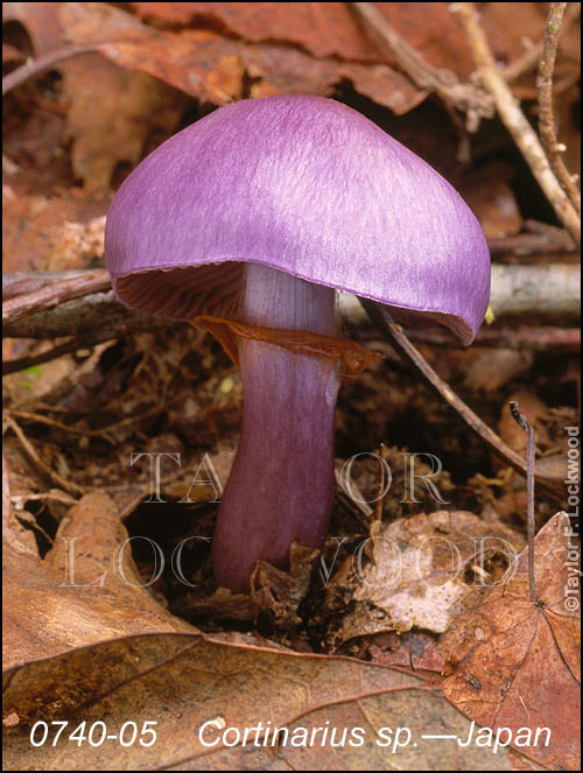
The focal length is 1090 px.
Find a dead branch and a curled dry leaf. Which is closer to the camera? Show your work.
Dead branch: at (448, 392), depth: about 19.0 cm
Curled dry leaf: at (426, 571), depth: about 16.8 cm
Comparison: 16.8 < 19.0
Closer to the camera: curled dry leaf
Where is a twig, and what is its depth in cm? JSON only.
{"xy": [528, 496], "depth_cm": 16.1}
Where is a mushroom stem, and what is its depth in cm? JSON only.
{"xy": [280, 431], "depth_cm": 18.0}
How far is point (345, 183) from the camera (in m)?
0.150
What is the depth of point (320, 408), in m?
0.181
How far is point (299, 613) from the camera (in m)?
0.170
